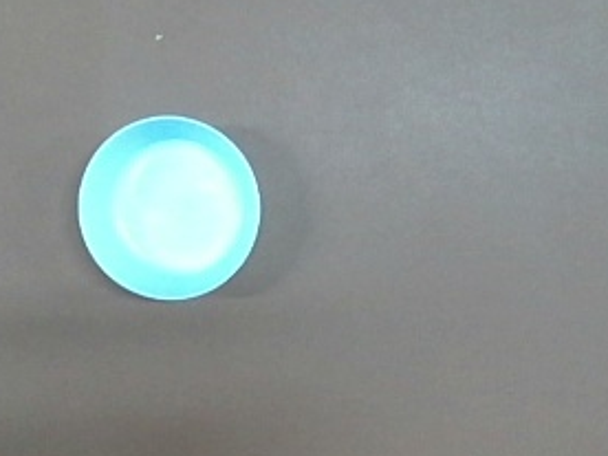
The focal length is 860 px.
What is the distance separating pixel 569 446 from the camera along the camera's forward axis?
611 millimetres

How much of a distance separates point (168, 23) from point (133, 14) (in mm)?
25

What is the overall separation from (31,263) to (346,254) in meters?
0.23

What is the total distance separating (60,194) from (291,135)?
0.17 metres

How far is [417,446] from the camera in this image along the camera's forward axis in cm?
61.2

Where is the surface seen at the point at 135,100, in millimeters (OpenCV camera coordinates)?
(-118, -88, 605)

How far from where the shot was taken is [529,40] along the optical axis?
60.2cm

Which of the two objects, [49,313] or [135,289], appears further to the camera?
[49,313]

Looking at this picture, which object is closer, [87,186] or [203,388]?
[87,186]

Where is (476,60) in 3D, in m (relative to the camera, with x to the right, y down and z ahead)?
(0.117, -0.112, 0.602)

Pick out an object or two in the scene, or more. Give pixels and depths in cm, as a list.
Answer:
- blue bowl [166, 208]: 60.1 cm

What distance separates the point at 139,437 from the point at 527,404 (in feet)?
0.93

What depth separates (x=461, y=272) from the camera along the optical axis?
1.994 ft

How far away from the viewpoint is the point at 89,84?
0.60 meters

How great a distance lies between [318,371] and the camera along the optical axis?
0.61m

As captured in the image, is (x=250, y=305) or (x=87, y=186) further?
(x=250, y=305)

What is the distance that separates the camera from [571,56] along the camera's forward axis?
602 mm

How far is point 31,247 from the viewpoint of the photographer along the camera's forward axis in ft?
2.00
